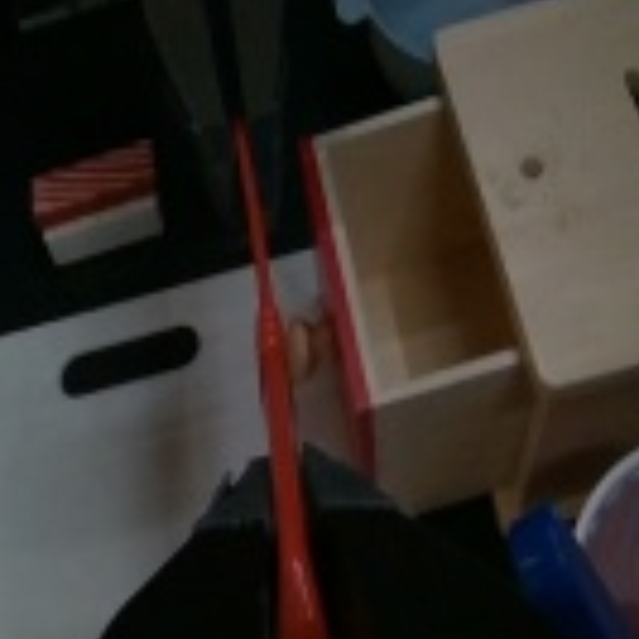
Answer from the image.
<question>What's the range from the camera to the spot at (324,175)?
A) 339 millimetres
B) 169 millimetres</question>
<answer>A) 339 millimetres</answer>
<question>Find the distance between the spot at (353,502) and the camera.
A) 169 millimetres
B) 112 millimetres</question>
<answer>B) 112 millimetres</answer>
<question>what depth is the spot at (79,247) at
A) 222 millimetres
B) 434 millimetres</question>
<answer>B) 434 millimetres</answer>
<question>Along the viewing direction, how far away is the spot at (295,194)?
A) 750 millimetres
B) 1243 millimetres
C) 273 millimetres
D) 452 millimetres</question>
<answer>D) 452 millimetres</answer>
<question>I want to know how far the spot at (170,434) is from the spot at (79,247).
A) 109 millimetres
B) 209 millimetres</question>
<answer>A) 109 millimetres</answer>
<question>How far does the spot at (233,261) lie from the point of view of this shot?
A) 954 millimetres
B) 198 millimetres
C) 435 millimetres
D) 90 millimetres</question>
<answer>C) 435 millimetres</answer>
